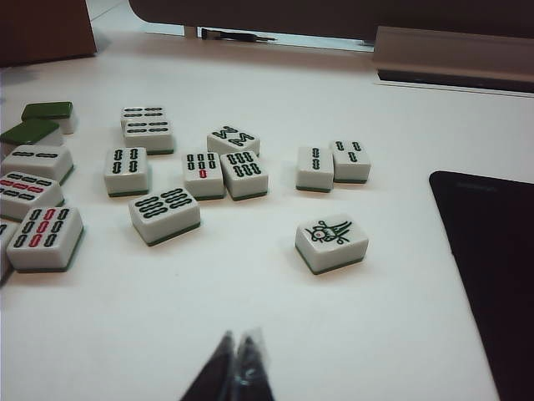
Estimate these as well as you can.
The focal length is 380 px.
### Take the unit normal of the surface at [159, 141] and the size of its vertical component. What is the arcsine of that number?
approx. 5 degrees

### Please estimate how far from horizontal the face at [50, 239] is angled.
approx. 1 degree

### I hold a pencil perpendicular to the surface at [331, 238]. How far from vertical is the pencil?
approx. 1 degree

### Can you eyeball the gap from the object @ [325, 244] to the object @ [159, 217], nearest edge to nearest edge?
approx. 7.6 centimeters

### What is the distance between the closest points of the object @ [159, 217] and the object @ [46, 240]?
approx. 3.3 centimeters

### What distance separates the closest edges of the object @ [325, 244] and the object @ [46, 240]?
approx. 15.4 centimeters

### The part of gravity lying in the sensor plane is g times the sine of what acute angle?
approx. 52 degrees

